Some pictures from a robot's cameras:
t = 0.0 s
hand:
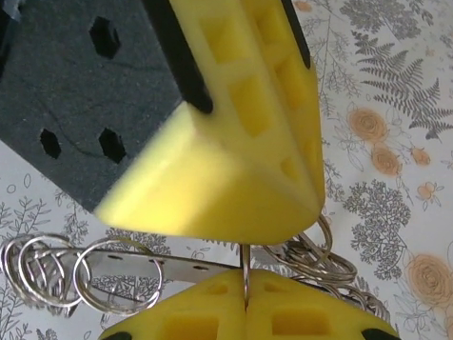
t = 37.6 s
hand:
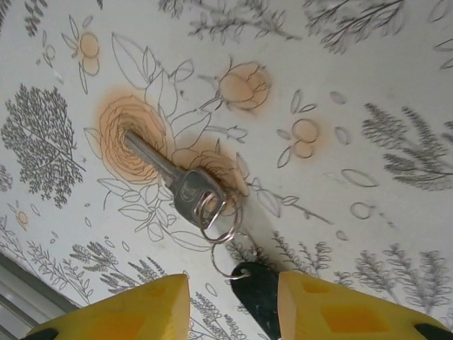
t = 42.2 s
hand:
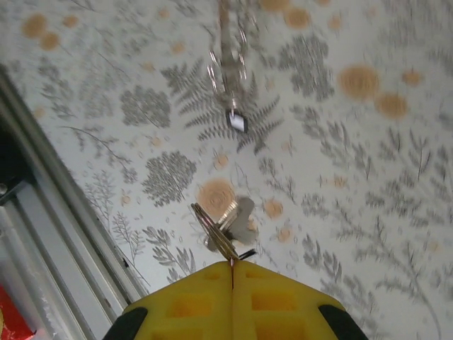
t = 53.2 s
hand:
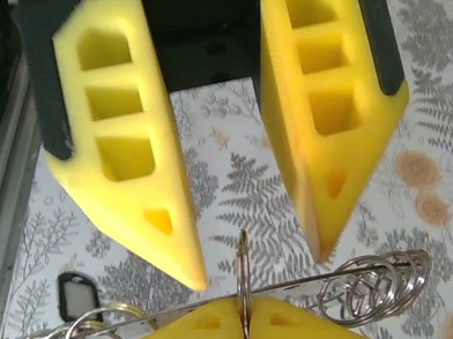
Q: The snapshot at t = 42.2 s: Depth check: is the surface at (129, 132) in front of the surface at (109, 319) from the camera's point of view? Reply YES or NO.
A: NO
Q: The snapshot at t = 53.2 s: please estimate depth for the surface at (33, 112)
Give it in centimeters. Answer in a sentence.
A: The surface at (33, 112) has a depth from the camera of 40.4 cm.
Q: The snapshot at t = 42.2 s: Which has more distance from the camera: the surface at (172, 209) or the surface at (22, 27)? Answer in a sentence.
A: Comparing the surface at (172, 209) and the surface at (22, 27), the more distant object is the surface at (22, 27).
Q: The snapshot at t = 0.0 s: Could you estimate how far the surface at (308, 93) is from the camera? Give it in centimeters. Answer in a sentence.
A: The scene depth at the surface at (308, 93) is 8.1 cm.
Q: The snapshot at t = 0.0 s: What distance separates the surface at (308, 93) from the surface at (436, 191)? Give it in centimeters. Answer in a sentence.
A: The vector from the surface at (308, 93) to the surface at (436, 191) has a length of 30.1 cm.
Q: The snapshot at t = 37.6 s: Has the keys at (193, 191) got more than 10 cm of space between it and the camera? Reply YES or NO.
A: YES
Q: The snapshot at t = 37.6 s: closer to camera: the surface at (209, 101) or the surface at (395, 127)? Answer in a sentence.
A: Between the surface at (209, 101) and the surface at (395, 127), the one that comes first in depth is the surface at (395, 127).
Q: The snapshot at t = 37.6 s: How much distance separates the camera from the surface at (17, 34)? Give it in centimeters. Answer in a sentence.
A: The surface at (17, 34) is at a depth of 15.9 cm.
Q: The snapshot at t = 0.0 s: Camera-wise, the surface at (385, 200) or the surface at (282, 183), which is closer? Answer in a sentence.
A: Of the surface at (385, 200) and the surface at (282, 183), the lower depth value goes to the surface at (282, 183).
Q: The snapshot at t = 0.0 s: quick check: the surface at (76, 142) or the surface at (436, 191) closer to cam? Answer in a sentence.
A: Comparing the surface at (76, 142) and the surface at (436, 191), the smaller distance from the camera belongs to the surface at (76, 142).
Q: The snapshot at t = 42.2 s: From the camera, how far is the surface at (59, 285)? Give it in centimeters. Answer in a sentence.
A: Relative to the camera, the surface at (59, 285) sits at a depth of 29.3 cm.
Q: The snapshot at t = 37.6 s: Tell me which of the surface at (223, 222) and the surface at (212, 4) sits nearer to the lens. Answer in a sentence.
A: Between the surface at (212, 4) and the surface at (223, 222), the nearer to the camera turns out to be the surface at (212, 4).
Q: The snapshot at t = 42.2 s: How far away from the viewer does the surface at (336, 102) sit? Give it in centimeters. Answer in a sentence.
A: The surface at (336, 102) has a depth from the camera of 29.1 cm.
